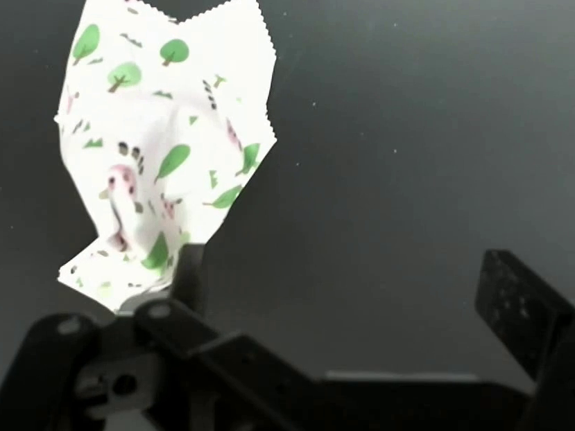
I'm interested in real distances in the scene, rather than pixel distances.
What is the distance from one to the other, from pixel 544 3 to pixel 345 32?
0.315ft

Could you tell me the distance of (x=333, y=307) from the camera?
0.296 m

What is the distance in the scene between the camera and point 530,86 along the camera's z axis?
10.43 inches

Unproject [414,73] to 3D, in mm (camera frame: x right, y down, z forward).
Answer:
(63, -71, 258)

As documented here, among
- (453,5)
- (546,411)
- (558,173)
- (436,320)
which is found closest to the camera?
(546,411)

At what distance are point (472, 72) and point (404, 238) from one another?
92 millimetres

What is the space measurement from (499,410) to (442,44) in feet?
0.670

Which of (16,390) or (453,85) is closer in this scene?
(16,390)

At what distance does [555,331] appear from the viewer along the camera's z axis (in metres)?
0.128

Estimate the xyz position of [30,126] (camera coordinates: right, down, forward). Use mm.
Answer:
(-131, -45, 250)

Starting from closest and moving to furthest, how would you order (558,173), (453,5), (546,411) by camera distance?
1. (546,411)
2. (453,5)
3. (558,173)

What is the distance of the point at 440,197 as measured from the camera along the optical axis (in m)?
0.280

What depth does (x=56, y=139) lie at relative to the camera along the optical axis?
9.96 inches

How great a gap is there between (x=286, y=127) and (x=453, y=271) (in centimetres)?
12.5

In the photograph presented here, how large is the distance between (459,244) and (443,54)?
103 millimetres

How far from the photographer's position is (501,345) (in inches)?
12.28

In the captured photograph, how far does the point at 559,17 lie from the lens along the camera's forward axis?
255 millimetres

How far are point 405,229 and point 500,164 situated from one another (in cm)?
5.9

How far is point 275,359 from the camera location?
93mm

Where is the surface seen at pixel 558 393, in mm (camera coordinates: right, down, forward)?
(44, 29, 88)

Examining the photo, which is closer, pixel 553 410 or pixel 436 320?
pixel 553 410

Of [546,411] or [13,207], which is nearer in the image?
[546,411]

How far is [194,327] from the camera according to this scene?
0.108 metres
